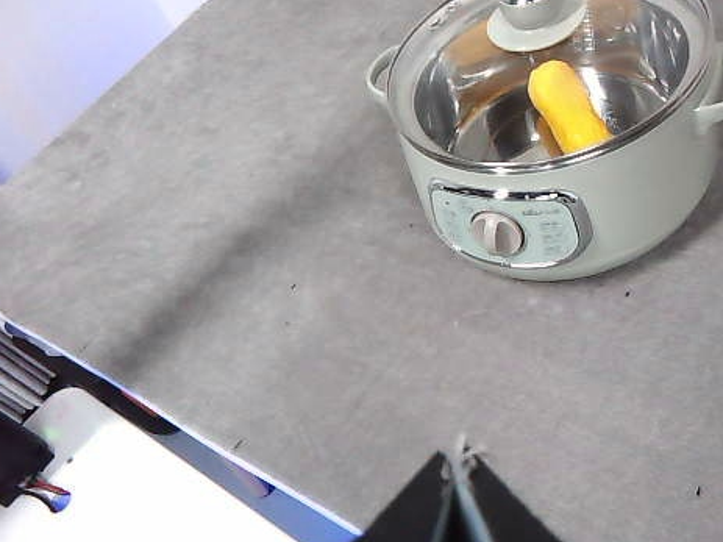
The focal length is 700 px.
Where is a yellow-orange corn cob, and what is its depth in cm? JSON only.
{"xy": [567, 105], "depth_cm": 54.3}
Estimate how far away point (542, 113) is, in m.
0.57
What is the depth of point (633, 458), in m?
0.47
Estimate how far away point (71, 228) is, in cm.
76.1
